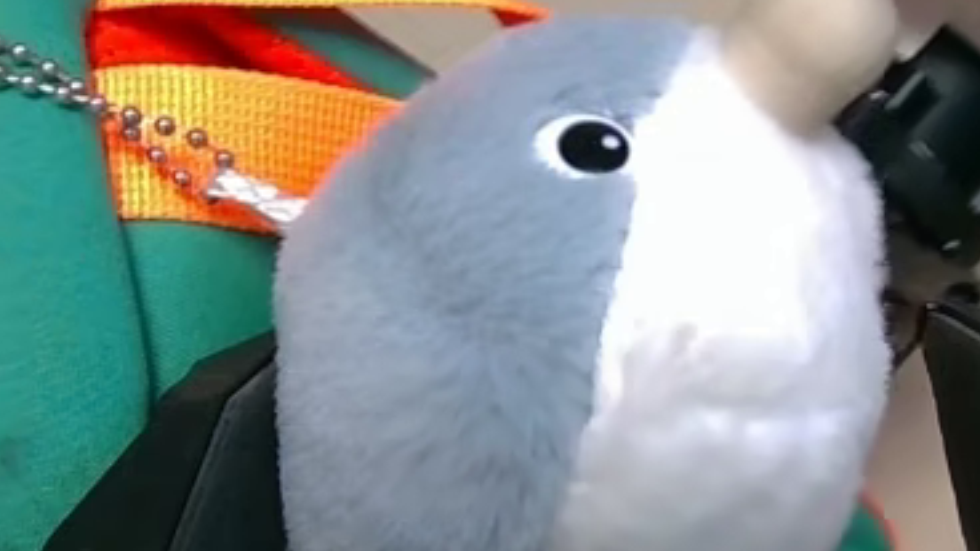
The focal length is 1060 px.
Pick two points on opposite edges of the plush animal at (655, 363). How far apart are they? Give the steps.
Actual size ≈ 5.7 cm
Edges: (279, 355), (889, 369)
Size in pixels = sqrt((889 - 279)^2 + (369 - 355)^2) = 610 px
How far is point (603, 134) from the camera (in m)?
0.094
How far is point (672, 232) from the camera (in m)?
0.090
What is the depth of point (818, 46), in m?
0.097
